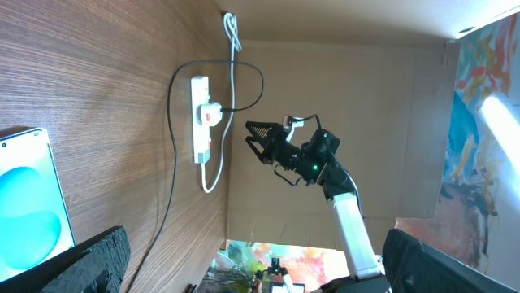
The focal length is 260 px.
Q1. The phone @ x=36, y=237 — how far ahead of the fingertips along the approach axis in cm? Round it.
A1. 10 centimetres

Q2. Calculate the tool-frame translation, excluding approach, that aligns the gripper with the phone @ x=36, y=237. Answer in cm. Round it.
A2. Left: 20 centimetres, down: 10 centimetres

